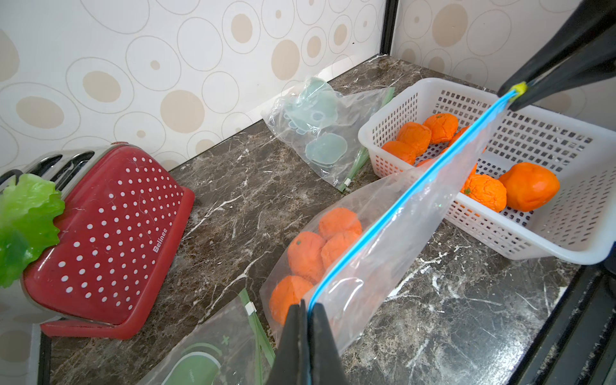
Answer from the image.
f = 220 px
<question>What lateral offset separates the blue zip strip at pixel 499,106 from the gripper's fingertips (metres)?</question>
<answer>Roughly 0.138 m right.</answer>
<question>How far away along the pointing direction is the blue zip strip at pixel 499,106 from the gripper fingertips (metres)?</question>
<answer>Around 0.100 m to go.</answer>
<question>From what the wrist cam shows, up or down to be dead-on the blue zip strip at pixel 499,106?</question>
<answer>Should be up.</answer>
